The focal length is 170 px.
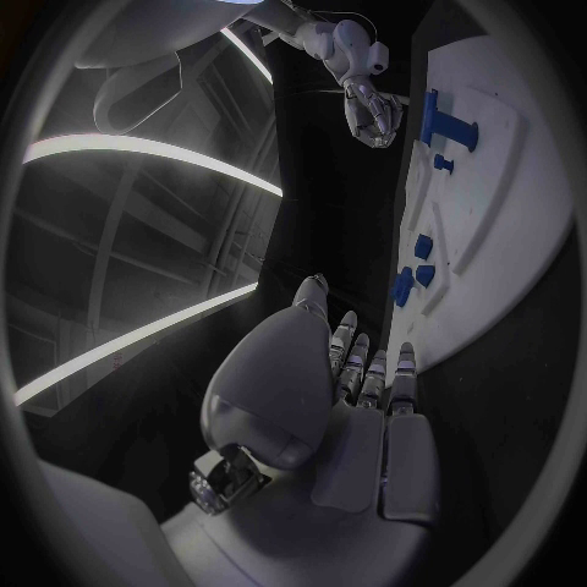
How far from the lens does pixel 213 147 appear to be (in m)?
1.717

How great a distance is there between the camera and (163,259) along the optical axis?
5.411 feet

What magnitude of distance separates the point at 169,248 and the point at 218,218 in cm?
82.0

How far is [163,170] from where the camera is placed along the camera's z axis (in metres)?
1.317

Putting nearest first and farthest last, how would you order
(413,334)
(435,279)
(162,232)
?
1. (435,279)
2. (413,334)
3. (162,232)

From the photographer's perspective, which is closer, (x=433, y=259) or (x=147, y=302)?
(x=433, y=259)

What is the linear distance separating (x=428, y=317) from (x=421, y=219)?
15.0 centimetres

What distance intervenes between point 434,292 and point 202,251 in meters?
2.515

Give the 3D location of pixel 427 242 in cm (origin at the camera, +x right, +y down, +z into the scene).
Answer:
(13.7, -4.3, 13.7)

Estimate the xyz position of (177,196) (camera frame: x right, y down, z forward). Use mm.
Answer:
(-1428, -951, 1587)

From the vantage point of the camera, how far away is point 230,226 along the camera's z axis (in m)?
2.226

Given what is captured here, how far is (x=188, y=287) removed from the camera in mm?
2160

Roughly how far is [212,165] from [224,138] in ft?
3.350

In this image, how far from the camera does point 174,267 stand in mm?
1814

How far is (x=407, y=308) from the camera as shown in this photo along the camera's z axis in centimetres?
20.2

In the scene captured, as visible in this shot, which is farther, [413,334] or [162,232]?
[162,232]

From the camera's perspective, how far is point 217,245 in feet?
6.953

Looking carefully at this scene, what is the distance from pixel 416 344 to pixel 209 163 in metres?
1.687

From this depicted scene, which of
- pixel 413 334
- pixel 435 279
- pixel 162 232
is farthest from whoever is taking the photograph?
pixel 162 232

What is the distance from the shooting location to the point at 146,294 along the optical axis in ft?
5.269

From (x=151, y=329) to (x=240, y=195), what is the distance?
71.50 inches

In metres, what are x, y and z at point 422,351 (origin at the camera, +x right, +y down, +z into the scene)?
(0.122, 0.045, 0.128)
